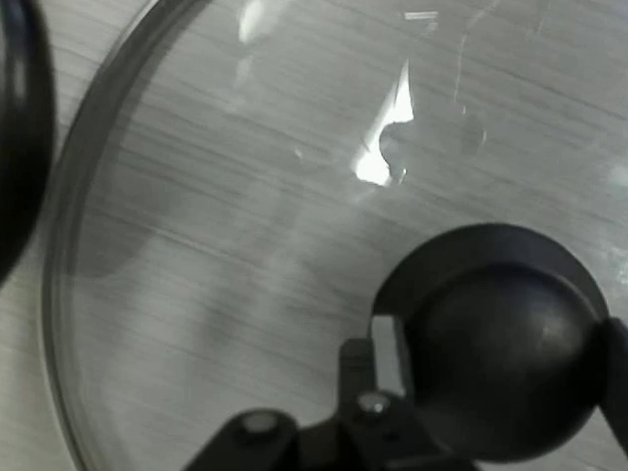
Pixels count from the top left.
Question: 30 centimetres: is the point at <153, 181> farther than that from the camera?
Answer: nope

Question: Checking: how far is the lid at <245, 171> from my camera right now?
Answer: 21.6 centimetres

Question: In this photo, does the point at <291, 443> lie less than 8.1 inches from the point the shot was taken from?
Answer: yep

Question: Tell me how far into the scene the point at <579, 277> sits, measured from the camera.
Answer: 15.9 centimetres

